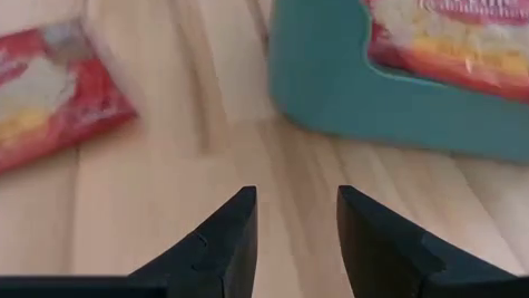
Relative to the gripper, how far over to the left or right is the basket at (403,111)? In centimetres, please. right by 7.4 centimetres
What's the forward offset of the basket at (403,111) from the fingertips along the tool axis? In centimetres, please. 12.2 centimetres
